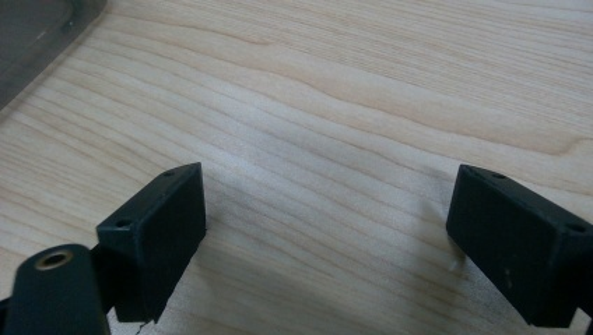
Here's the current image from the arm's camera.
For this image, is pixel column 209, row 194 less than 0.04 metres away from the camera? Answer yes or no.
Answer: no
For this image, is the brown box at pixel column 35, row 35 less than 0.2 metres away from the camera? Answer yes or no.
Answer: yes
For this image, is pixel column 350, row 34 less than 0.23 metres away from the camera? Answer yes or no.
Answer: yes
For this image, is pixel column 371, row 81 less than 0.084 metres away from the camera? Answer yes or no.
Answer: no
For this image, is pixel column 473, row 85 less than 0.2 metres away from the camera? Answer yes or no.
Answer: yes
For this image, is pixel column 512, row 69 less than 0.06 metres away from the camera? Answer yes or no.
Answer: no
